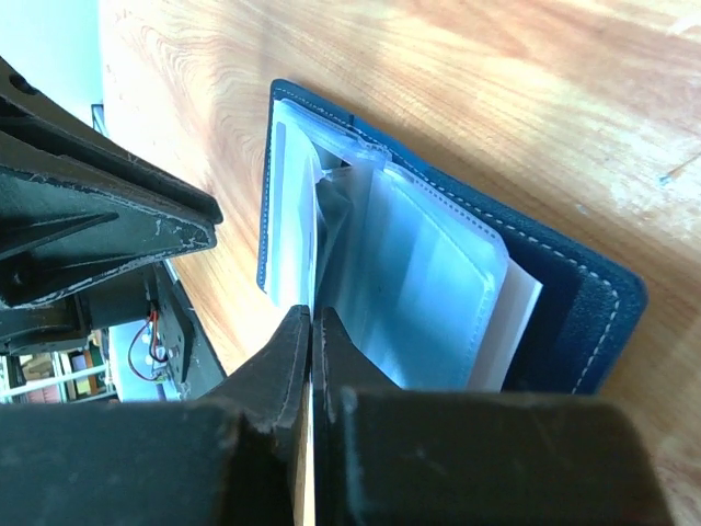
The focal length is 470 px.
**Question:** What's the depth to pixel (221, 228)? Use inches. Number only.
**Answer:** 11.3

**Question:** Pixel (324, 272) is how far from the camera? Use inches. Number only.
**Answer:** 5.8

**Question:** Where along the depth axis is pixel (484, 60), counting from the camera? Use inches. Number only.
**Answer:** 4.7

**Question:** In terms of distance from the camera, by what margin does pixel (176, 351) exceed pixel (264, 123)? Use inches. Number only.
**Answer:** 6.7

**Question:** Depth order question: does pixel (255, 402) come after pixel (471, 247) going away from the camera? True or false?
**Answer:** false

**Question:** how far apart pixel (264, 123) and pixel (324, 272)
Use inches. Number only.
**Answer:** 4.1

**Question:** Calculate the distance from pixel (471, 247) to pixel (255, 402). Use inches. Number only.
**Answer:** 2.4

